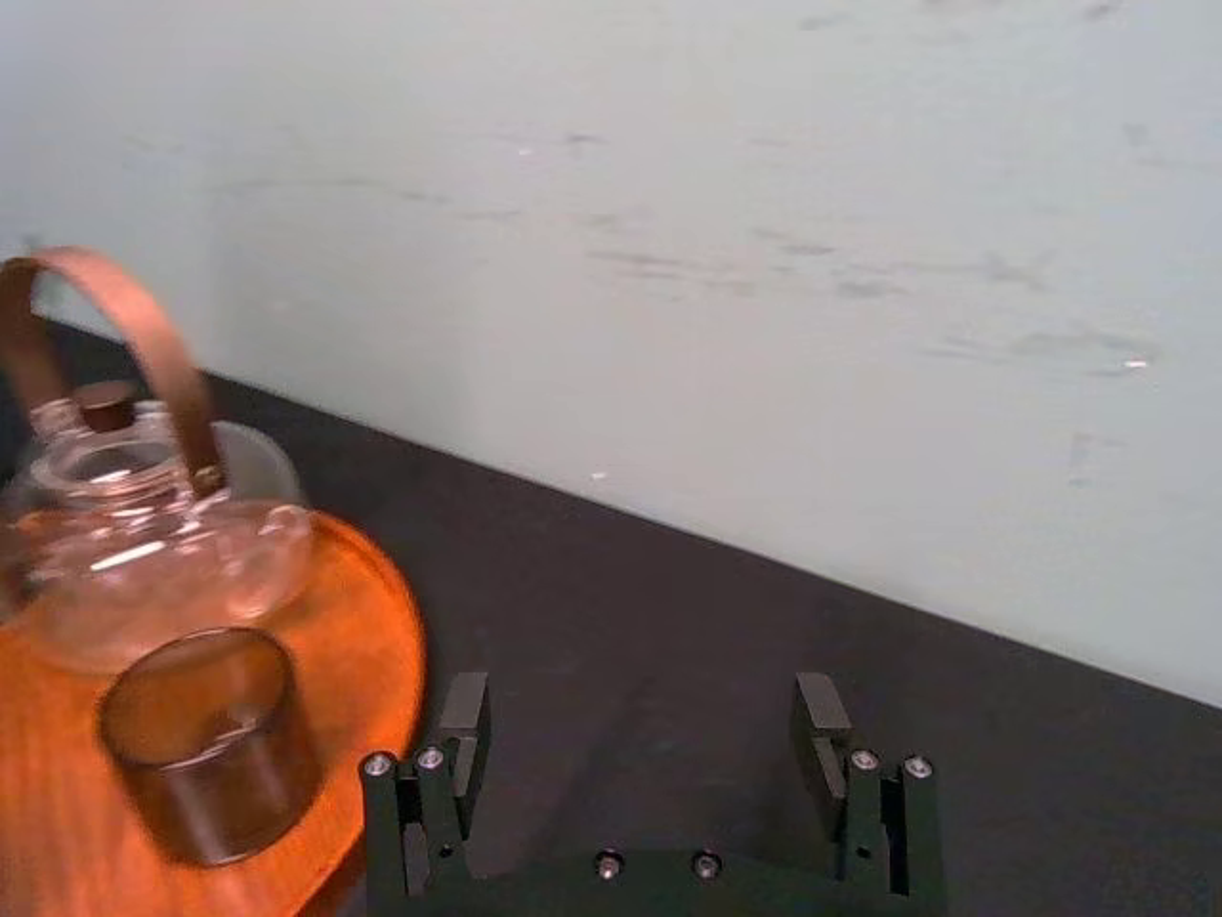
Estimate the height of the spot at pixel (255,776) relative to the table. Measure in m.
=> approx. 0.044 m
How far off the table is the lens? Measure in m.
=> approx. 0.274 m
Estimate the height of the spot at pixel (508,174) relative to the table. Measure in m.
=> approx. 0.195 m
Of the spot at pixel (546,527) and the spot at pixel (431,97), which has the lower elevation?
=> the spot at pixel (546,527)
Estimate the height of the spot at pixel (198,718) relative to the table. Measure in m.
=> approx. 0.031 m
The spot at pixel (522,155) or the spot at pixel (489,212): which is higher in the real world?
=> the spot at pixel (522,155)
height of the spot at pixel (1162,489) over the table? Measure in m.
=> approx. 0.098 m
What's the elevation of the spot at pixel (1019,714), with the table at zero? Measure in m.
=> approx. 0.000 m
